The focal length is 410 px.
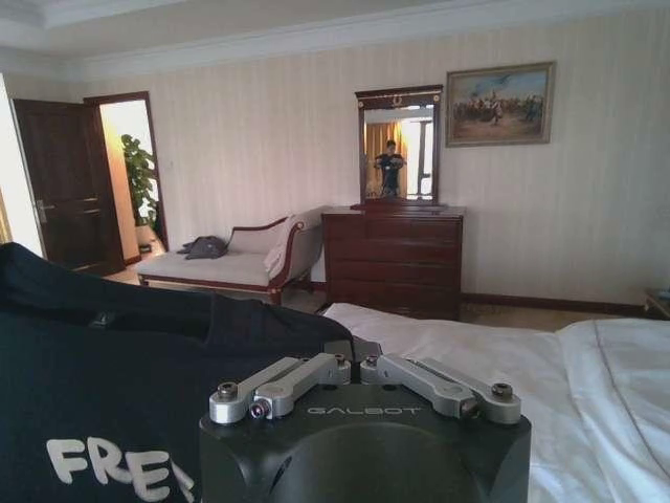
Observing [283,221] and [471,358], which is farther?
[283,221]

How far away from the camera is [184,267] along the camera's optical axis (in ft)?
12.470

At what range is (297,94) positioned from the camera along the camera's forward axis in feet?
12.215

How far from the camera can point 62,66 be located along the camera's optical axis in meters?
4.385

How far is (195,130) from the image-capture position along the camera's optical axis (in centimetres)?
418.1

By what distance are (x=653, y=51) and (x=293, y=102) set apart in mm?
2723

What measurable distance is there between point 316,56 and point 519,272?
255.6 centimetres

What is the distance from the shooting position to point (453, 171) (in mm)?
3424

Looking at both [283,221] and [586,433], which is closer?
[586,433]

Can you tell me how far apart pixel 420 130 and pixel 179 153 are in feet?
8.224

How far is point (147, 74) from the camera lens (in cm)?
422.0

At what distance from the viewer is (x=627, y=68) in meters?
2.855

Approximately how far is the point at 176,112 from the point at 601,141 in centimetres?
384.0

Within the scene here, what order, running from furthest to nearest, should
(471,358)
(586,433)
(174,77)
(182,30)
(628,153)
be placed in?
1. (174,77)
2. (182,30)
3. (628,153)
4. (471,358)
5. (586,433)

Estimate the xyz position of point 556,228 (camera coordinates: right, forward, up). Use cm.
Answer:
(181.3, 326.1, 20.9)

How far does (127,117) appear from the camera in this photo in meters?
4.686

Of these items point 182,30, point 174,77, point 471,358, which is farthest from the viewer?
point 174,77

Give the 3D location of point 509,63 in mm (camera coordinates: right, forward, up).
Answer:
(1366, 3094, 1458)

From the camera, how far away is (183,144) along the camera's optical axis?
14.013 ft

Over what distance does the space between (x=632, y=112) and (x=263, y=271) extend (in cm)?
305.3

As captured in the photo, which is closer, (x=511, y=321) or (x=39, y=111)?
(x=511, y=321)

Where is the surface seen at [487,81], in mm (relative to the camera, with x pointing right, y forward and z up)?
(1223, 3163, 1350)

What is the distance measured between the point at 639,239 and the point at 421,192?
1676 mm
